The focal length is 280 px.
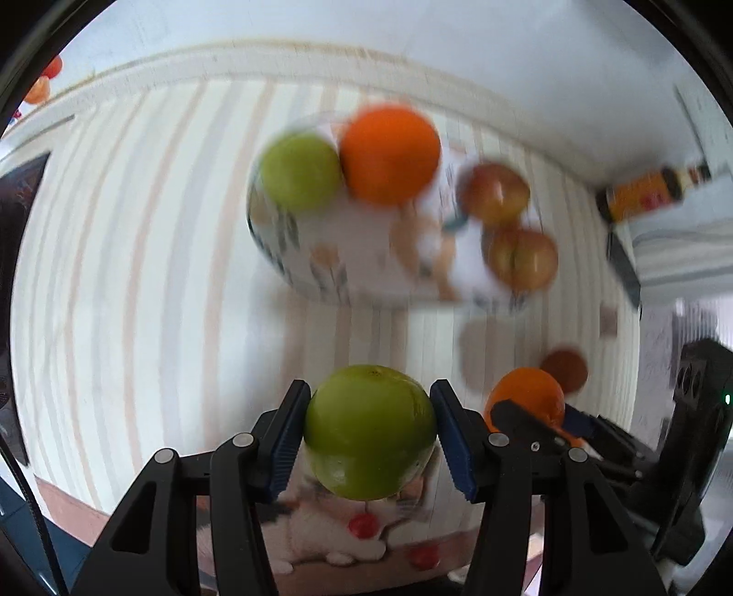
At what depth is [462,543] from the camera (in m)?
0.234

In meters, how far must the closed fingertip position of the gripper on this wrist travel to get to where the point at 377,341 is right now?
0.092

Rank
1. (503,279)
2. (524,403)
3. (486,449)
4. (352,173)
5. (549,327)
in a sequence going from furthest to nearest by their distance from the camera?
1. (549,327)
2. (503,279)
3. (352,173)
4. (524,403)
5. (486,449)

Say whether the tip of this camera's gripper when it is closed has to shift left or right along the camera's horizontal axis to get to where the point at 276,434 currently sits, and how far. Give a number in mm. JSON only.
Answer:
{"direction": "left", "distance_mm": 29}

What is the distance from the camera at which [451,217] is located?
0.790ft

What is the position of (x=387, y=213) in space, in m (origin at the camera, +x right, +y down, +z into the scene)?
(0.016, -0.082, 0.224)

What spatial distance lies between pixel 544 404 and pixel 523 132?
32.9 centimetres

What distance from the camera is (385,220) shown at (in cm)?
22.3

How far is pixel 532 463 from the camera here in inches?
2.61

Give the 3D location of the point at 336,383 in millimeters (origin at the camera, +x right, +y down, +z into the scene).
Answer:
(-11, 25, 96)

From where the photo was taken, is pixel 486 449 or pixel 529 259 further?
pixel 529 259

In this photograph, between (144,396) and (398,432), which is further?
(144,396)

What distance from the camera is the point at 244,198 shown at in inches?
7.86

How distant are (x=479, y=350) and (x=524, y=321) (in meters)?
0.070

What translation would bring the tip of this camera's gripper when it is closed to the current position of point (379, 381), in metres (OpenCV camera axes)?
(0.004, -0.011, -0.035)

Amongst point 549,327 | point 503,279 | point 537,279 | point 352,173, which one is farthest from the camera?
point 549,327

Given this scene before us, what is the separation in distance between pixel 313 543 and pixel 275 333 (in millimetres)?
201

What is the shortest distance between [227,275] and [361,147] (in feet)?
0.437

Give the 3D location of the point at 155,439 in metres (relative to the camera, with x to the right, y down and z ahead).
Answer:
(-0.176, 0.106, 0.166)

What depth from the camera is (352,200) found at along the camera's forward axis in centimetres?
21.6

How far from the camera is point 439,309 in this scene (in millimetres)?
238

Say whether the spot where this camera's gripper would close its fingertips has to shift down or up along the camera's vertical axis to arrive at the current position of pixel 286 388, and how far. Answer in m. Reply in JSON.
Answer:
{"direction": "down", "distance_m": 0.023}

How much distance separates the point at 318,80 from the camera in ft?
0.720

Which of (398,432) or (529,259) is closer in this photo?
(398,432)

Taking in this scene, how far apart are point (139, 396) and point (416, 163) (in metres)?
0.273

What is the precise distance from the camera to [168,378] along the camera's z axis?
175mm

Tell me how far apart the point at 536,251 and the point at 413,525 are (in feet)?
0.910
